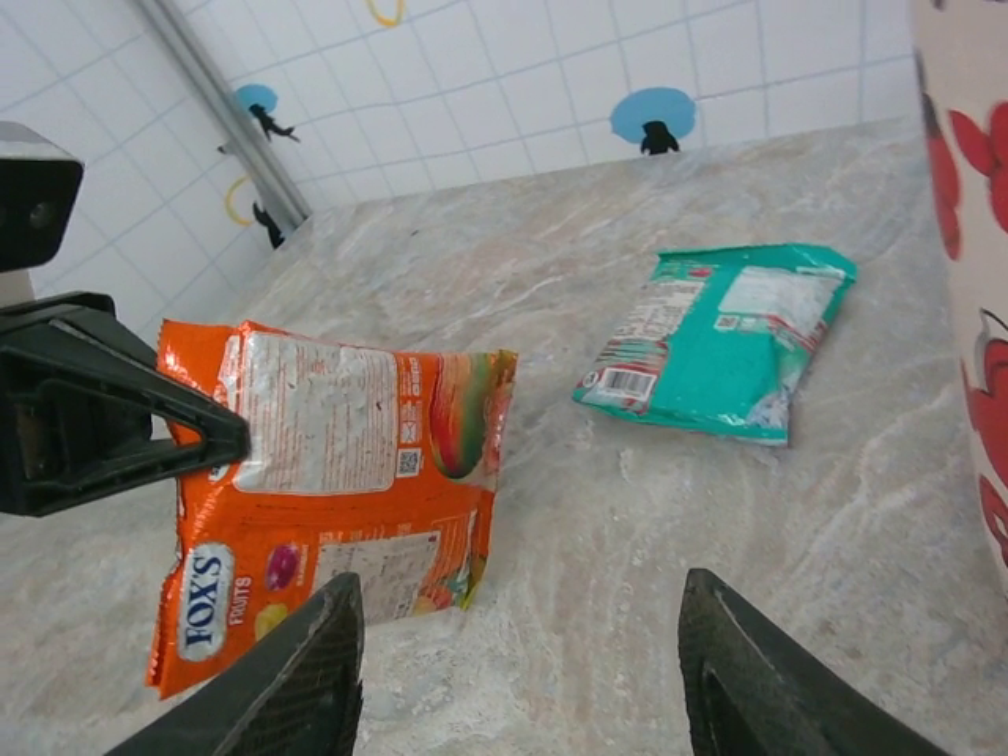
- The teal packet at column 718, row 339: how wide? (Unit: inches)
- around 4.4 in
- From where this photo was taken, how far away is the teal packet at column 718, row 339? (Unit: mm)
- around 361 mm
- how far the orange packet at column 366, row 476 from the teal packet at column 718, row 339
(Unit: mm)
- around 222 mm
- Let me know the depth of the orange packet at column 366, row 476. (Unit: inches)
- around 9.6 in
